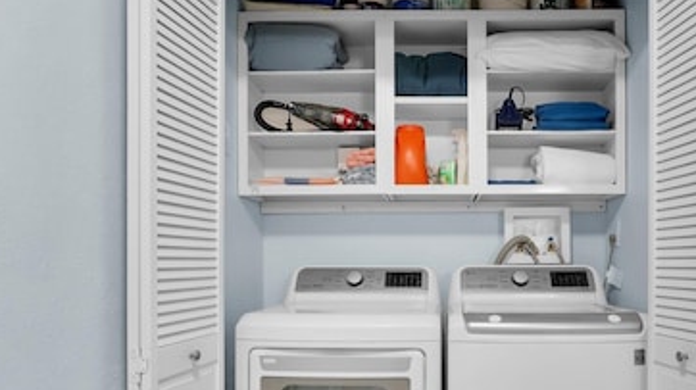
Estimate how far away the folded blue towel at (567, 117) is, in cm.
267.4
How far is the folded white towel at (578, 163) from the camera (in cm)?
264.5
